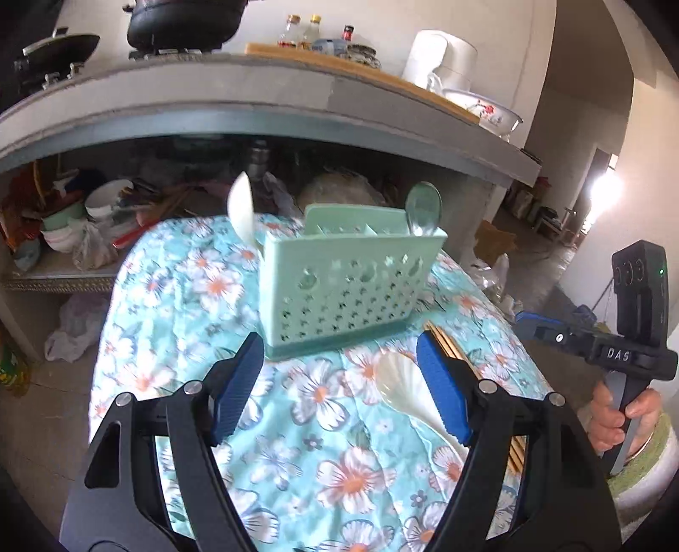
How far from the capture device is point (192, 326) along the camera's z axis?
0.811 feet

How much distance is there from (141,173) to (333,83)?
0.612m

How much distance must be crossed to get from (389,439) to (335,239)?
193mm

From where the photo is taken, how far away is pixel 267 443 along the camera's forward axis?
0.597ft

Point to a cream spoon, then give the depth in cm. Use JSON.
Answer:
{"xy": [240, 210], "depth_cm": 19.6}

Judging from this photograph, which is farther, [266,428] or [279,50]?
[279,50]

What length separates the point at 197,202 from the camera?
532 millimetres

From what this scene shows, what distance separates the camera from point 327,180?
596 mm

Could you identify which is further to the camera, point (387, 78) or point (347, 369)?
point (387, 78)

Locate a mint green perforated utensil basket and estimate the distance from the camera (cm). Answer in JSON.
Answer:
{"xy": [346, 279], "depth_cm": 23.8}

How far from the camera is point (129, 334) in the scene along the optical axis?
0.211 metres

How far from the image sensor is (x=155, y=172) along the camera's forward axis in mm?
559

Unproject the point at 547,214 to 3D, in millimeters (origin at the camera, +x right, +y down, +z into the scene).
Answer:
(3336, -895, 3168)

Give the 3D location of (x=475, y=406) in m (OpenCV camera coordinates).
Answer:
(0.044, 0.045, 0.069)

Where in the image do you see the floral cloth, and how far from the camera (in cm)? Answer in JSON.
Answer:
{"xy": [298, 424], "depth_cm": 20.5}

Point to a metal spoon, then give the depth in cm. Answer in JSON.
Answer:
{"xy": [424, 207], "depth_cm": 27.4}

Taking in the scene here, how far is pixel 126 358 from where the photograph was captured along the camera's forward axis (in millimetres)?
189

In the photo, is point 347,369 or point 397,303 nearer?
point 347,369

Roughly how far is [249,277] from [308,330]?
12.4 centimetres

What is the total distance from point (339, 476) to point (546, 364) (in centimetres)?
159.5

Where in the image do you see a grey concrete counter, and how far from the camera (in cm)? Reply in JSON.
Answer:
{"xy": [254, 97], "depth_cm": 26.8}

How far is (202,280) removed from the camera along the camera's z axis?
0.301 meters
